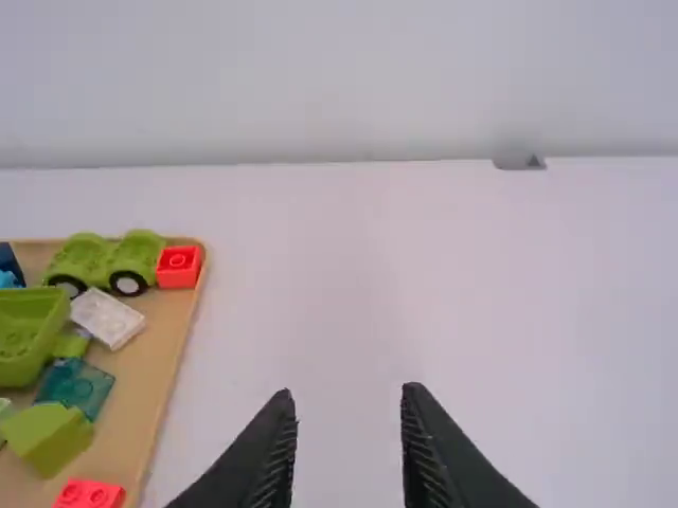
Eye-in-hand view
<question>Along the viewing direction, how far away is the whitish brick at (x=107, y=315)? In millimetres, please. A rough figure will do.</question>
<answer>321</answer>
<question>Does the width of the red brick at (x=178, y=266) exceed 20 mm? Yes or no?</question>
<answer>Yes</answer>
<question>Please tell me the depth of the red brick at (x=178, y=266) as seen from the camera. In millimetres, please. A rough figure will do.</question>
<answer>354</answer>
